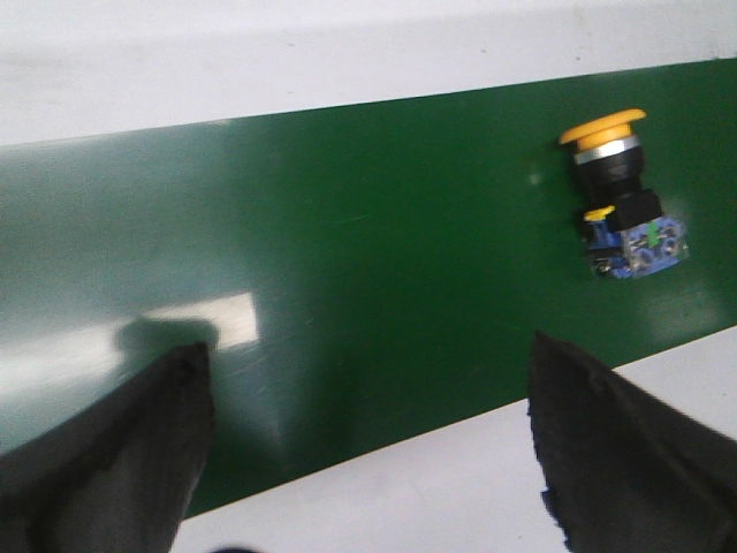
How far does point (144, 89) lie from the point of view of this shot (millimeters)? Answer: I'd estimate 293 millimeters.
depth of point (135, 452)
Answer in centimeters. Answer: 8.1 centimeters, roughly.
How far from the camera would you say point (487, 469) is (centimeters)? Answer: Estimated at 31.3 centimeters.
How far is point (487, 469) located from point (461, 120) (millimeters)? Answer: It comes to 189 millimeters.
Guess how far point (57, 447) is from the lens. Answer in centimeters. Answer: It's roughly 7.3 centimeters from the lens.
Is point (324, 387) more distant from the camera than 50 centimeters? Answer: No.
